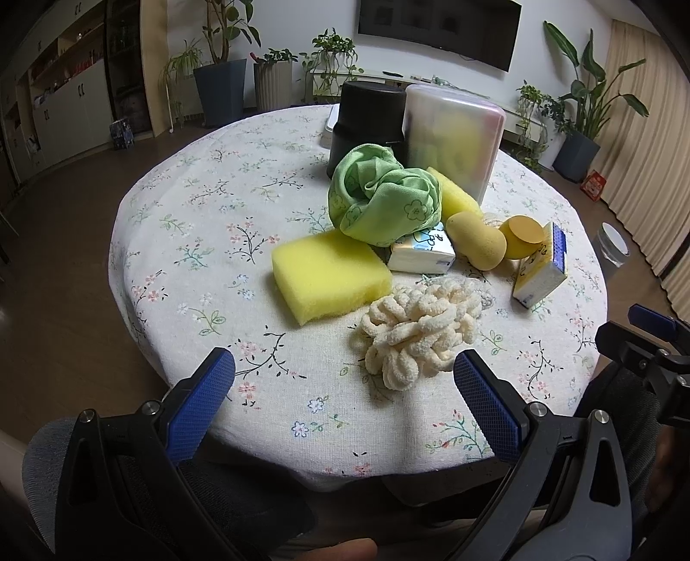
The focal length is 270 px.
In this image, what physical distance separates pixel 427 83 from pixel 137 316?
2235mm

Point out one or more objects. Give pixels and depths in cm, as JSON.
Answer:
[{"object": "cream chenille knot", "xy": [420, 335], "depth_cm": 12.3}]

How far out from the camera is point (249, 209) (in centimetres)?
24.9

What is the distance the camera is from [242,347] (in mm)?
156

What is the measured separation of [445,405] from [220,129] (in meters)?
0.539

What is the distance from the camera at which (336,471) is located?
0.372 ft

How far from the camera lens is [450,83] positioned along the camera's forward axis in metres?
1.700

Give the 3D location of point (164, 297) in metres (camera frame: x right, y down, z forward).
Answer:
(-0.137, 0.017, 0.171)

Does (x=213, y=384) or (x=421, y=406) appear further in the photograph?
(x=421, y=406)

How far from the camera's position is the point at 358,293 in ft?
0.556

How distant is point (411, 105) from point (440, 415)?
0.275 meters

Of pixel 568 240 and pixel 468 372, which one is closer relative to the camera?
pixel 468 372

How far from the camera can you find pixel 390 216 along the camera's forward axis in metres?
0.157

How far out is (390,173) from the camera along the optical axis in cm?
15.4

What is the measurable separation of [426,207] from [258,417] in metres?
0.154

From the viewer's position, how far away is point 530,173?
0.420 m

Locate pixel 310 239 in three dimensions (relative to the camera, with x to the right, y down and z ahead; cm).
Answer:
(-2.3, -2.6, 18.7)

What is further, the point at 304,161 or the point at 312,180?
the point at 304,161
